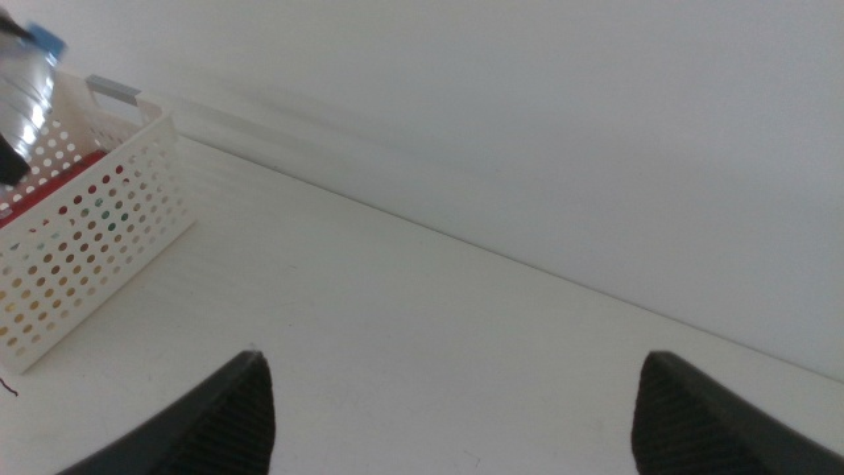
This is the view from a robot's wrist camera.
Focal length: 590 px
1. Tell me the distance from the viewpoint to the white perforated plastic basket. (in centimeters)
52.7 cm
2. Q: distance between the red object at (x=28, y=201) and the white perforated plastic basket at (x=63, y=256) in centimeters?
18.0 cm
